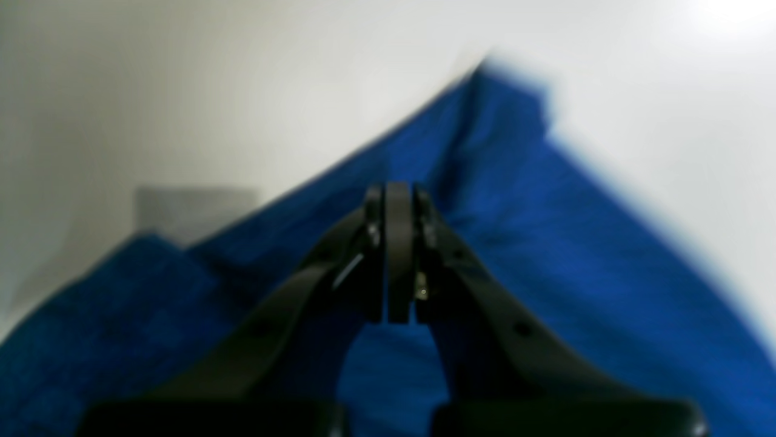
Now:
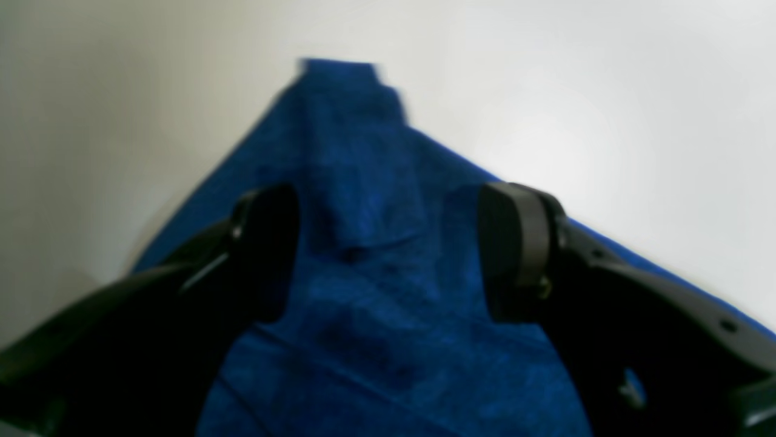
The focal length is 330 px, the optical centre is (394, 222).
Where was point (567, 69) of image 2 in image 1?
[573, 129]
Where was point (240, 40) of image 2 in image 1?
[303, 30]
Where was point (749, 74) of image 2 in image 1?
[688, 162]
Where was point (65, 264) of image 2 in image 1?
[12, 212]
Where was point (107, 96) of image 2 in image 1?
[131, 39]
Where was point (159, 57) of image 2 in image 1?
[208, 19]
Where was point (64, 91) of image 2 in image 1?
[73, 20]
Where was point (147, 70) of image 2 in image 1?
[190, 28]
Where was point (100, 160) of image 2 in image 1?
[102, 103]
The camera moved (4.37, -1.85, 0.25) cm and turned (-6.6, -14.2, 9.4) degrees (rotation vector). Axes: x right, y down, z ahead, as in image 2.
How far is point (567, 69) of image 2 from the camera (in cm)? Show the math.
In image 1: (573, 129)
Lens distortion: small
Corrected for the turn = (573, 129) rotated by (6.6, 14.2, -9.4) degrees = (684, 20)
Shift in x = 684 - 567 = 117 px
Pixels from centre = 684 - 394 = 290 px
Depth = (focal length × move right - pixels from centre × move ahead) / shift = (330 × 4.37 - 290 × 0.25) / 117 = (1442.1 - 72.5) / 117 = 1369.6 / 117 = 11.7 cm
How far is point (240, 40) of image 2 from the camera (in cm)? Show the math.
In image 1: (303, 30)
Lens distortion: small
Corrected for the turn = (303, 30) rotated by (6.6, 14.2, -9.4) degrees = (350, -2)
Shift in x = 350 - 240 = 110 px
Pixels from centre = 350 - 394 = -44 px
Depth = (focal length × move right - pixels from centre × move ahead) / shift = (330 × 4.37 - (-44) × 0.25) / 110 = (1442.1 - (-11)) / 110 = 1453.1 / 110 = 13.2 cm
